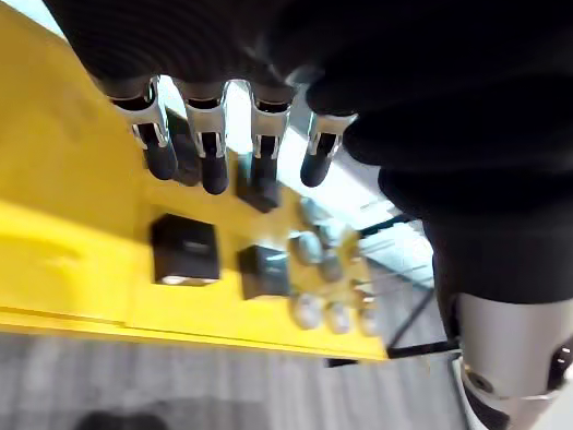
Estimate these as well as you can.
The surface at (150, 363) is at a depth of 67.3cm.
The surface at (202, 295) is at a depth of 54.5cm.
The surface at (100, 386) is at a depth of 57.9cm.
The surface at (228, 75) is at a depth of 8.8cm.
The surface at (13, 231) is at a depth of 36.2cm.
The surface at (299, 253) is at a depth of 80.0cm.
